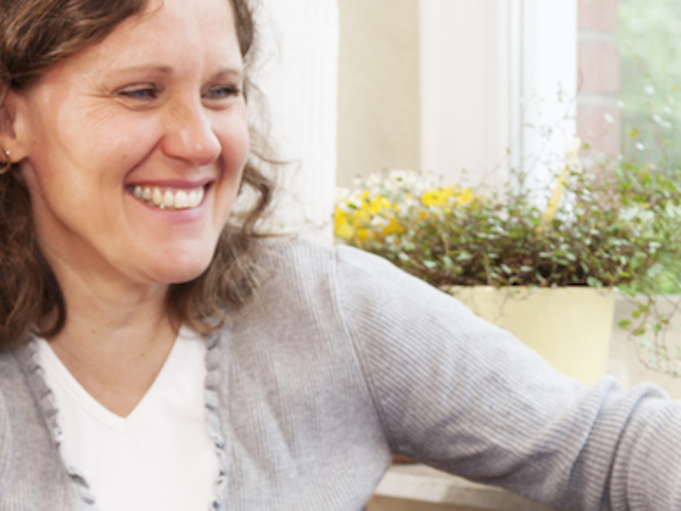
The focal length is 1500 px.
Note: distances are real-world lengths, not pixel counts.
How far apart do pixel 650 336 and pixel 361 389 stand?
1.75 ft

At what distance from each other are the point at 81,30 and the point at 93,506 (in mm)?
462

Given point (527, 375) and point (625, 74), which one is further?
point (625, 74)

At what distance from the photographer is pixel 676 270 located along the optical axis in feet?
5.78

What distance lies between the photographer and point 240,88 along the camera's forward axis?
1.63m

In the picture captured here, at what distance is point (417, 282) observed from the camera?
162cm

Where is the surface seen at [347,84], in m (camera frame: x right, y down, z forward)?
(0.01, -0.26, 2.34)

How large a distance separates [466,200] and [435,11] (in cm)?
60

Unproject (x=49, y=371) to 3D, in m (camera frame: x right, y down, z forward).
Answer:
(-0.29, 0.12, 1.50)

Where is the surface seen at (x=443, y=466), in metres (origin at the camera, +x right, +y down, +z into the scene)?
(0.11, 0.23, 1.61)

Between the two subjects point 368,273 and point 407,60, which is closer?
point 368,273

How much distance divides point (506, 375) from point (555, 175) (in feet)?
1.15

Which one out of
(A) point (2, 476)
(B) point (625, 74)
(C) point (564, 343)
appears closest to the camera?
(A) point (2, 476)

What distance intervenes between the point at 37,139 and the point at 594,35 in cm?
98

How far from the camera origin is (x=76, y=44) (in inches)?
59.5

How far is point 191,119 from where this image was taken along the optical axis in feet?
5.01

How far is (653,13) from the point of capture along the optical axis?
84.1 inches

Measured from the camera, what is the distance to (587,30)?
2.26 m

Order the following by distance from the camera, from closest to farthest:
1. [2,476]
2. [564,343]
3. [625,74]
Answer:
[2,476] → [564,343] → [625,74]

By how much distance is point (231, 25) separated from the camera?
1.59 metres

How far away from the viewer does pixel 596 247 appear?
1749 mm

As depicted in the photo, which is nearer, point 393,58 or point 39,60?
point 39,60

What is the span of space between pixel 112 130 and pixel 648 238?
62 cm
